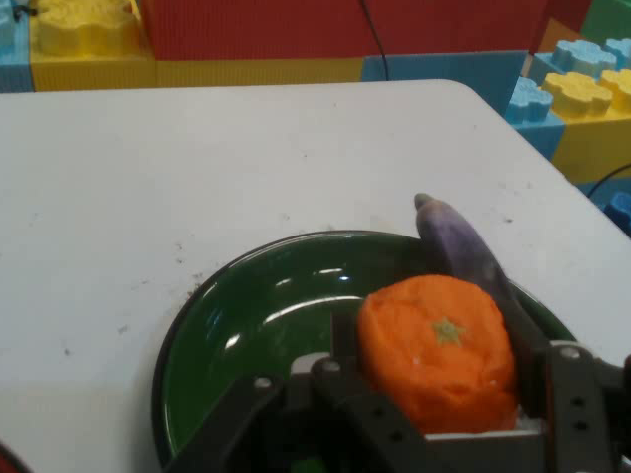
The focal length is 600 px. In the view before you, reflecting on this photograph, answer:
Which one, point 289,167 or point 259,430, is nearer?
point 259,430

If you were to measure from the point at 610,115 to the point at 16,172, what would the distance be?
3.667 feet

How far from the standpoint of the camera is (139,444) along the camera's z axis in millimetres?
288

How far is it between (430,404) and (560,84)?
119.1cm

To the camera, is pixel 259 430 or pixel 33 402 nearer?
pixel 259 430

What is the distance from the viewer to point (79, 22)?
798 millimetres

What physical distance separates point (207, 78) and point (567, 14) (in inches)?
64.83

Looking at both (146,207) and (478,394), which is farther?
(146,207)

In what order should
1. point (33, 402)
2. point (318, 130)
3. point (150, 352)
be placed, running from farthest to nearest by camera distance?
point (318, 130), point (150, 352), point (33, 402)

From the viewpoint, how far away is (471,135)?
0.559m

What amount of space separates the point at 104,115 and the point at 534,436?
1.532 ft

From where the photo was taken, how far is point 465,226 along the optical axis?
1.170ft

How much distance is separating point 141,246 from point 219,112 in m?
0.186

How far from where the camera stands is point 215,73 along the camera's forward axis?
85.3 centimetres

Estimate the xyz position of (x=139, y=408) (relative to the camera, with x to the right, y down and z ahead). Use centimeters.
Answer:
(-8.7, 8.6, 30.2)

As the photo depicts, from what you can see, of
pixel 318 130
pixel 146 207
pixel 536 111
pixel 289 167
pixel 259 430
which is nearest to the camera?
pixel 259 430

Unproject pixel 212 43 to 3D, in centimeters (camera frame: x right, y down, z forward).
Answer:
(-14.0, -26.2, 82.2)

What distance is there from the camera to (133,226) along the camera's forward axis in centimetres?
40.4

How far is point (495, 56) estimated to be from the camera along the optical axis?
98.0cm

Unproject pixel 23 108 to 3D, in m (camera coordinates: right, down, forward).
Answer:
(-0.237, -0.104, 0.495)

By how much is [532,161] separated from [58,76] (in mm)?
604

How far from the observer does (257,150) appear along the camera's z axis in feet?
1.626

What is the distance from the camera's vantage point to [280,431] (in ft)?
0.433
